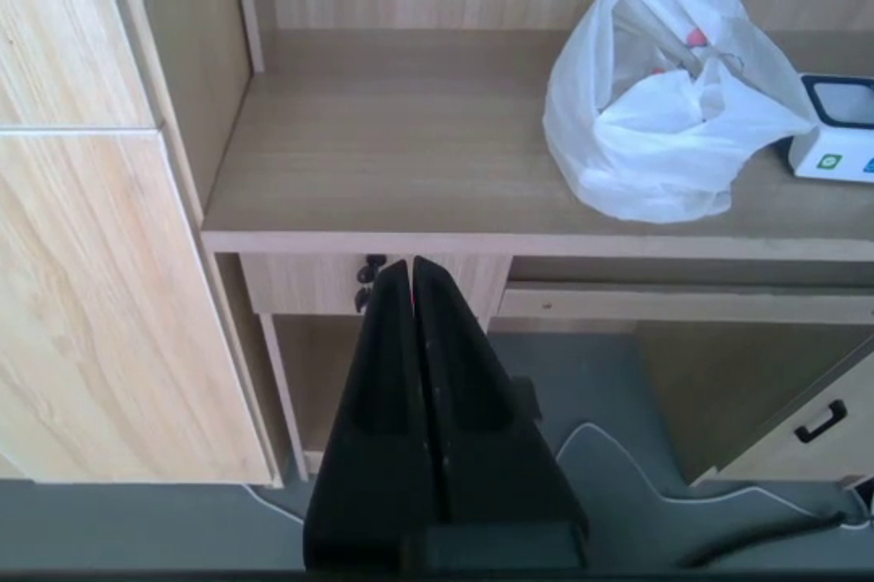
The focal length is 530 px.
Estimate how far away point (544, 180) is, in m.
0.543
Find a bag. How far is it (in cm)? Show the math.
Location: (675, 88)
Opposite edges: (546, 111), (813, 111)
Size in pixels = 813 - 546 = 267 px
True size: about 23.9 cm
Distance = focal length * true size / size in pixels = 530 * 23.9 / 267 = 47.4 cm
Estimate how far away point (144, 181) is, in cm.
44.4
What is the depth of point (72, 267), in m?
0.521
